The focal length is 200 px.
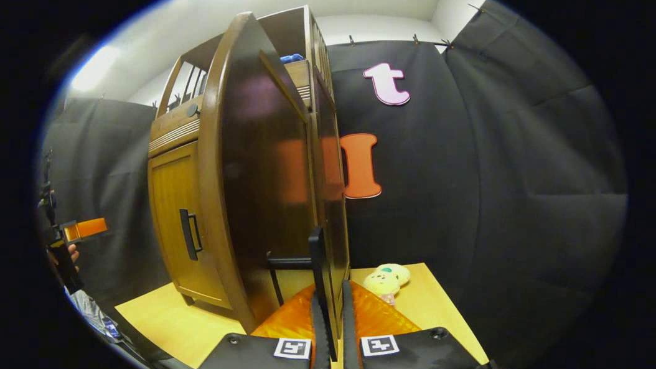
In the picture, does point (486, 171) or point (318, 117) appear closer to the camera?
point (318, 117)

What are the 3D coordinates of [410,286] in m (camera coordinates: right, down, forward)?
(0.325, 0.446, 0.632)

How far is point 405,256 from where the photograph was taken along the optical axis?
2.836 ft

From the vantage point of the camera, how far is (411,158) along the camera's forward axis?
0.847 m

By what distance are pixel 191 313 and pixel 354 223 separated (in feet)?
2.770

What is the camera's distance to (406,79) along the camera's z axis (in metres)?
0.826

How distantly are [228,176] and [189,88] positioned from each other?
0.926m

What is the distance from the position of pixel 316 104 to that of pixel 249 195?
31.3cm

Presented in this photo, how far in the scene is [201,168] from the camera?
10.1 centimetres

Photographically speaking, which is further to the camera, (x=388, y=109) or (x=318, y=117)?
(x=388, y=109)

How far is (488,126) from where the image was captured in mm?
639

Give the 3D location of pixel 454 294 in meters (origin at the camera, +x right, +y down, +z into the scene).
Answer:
(0.706, 0.676, 0.774)

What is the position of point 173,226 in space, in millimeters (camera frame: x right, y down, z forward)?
(-457, 131, 445)

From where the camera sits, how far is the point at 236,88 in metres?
0.116

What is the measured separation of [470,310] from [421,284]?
0.536 metres

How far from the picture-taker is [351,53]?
34.52 inches

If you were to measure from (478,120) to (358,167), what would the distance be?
660mm

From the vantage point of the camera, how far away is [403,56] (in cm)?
82.0

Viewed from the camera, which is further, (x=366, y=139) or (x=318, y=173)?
(x=366, y=139)

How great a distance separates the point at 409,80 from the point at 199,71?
1054mm

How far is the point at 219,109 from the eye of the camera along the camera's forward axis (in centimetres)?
10.1
